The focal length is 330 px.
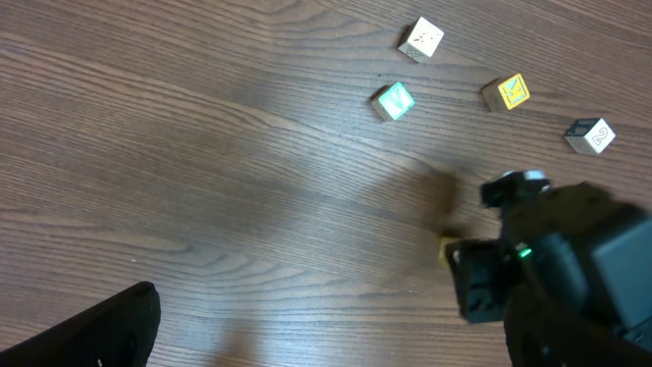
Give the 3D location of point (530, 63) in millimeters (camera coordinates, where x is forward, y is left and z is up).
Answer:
(389, -241, 143)

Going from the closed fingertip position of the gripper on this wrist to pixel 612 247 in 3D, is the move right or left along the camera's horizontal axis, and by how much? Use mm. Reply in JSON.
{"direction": "right", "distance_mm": 136}

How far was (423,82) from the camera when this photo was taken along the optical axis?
0.374 m

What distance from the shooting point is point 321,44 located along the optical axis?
1.156ft

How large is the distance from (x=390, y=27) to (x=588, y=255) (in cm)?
29.3

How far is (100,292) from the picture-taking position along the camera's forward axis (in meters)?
0.353

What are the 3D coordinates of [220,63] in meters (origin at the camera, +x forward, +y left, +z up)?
(0.340, 0.110, 0.124)

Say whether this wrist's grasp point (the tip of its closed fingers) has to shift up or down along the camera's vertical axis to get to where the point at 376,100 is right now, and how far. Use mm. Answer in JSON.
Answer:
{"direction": "up", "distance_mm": 121}

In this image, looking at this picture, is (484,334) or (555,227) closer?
(555,227)

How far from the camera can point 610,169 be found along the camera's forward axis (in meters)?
0.424

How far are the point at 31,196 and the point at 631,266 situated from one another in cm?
47.8

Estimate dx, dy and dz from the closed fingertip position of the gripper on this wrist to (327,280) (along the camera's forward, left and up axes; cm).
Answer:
(29.4, -0.1, -8.0)

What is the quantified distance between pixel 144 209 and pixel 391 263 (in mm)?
284

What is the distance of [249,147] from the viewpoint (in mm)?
356

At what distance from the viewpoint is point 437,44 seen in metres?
0.341

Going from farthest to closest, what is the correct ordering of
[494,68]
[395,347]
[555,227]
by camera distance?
[395,347] > [494,68] > [555,227]

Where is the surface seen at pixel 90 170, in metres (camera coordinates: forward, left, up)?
(0.336, 0.243, 0.014)

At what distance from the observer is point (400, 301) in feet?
1.335

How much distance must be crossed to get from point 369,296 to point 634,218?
28.7cm

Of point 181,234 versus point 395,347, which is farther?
point 395,347

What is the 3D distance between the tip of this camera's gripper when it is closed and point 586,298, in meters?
0.161

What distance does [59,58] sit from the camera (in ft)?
1.045

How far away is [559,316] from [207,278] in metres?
0.358

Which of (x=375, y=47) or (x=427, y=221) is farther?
(x=427, y=221)

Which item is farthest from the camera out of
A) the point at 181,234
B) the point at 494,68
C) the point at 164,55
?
the point at 494,68

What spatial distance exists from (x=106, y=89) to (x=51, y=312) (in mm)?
243

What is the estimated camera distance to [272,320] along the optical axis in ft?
1.266
